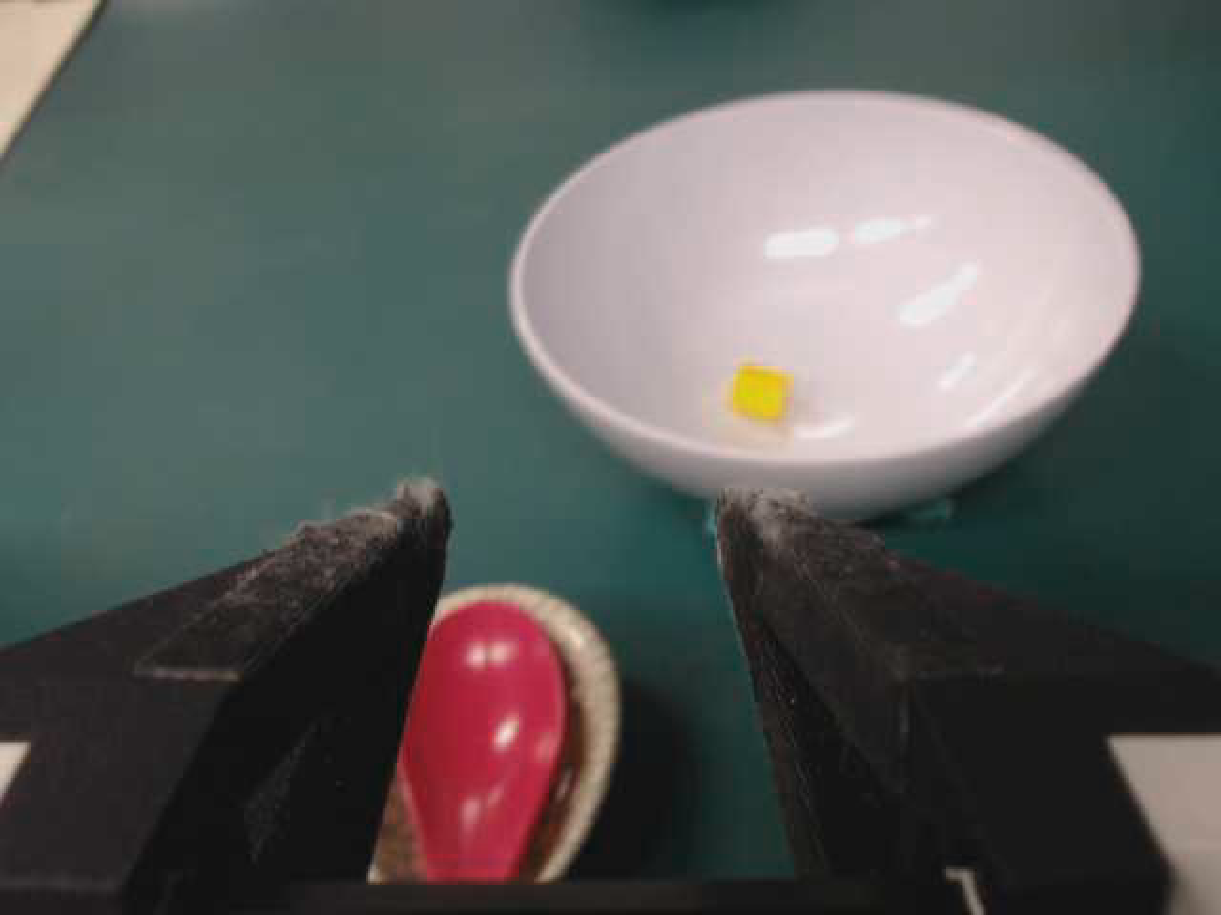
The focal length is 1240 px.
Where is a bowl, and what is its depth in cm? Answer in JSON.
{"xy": [840, 460], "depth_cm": 26.0}
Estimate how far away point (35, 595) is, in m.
0.356
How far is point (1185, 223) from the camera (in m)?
0.410
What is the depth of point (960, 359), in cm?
34.7
